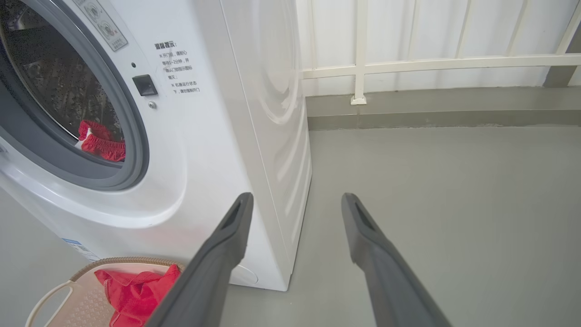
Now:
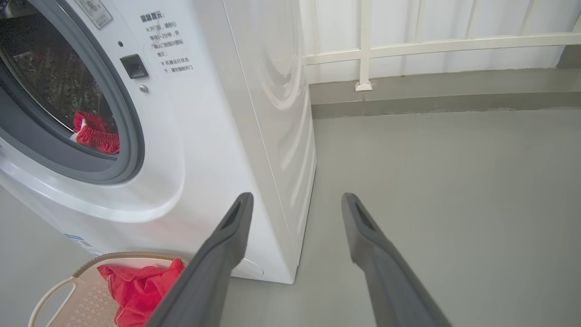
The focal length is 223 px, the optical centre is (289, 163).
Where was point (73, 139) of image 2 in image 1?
[78, 146]
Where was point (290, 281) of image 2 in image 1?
[284, 289]
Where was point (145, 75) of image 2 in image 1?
[155, 93]
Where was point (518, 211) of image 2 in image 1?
[504, 224]
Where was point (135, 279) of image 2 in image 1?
[132, 284]
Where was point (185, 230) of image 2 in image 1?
[183, 236]
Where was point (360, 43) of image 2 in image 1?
[356, 60]
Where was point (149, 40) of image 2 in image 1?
[161, 65]
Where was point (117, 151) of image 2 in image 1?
[120, 159]
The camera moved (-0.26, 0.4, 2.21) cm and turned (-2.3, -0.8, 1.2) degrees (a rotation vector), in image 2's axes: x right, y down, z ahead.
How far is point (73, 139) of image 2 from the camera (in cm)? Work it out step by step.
Match in image 1: (78, 146)
Lens distortion: too large to triangulate
Depth by eye ≈ 38.9 cm
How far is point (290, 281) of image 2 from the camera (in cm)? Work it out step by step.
Match in image 1: (284, 289)
Lens distortion: small
Corrected for the turn = (284, 289) rotated by (2.3, 0.8, -1.2) degrees = (290, 277)
Disparity in y = 277 − 281 = -4 px, too small to triangulate
Depth by eye ≈ 43.9 cm
